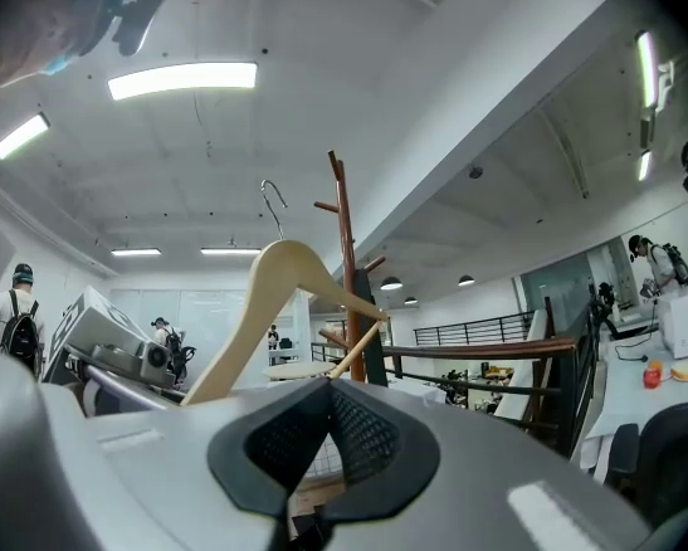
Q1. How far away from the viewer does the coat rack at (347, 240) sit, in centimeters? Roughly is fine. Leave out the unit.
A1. 50

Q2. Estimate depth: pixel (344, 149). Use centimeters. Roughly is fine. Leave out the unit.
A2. 257

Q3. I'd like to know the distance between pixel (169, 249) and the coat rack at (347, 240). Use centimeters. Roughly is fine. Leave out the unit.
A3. 583

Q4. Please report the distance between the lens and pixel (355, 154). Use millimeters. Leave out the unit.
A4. 2506

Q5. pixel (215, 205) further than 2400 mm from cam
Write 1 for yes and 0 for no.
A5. 1

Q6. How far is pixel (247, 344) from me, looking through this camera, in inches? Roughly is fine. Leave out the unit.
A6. 5

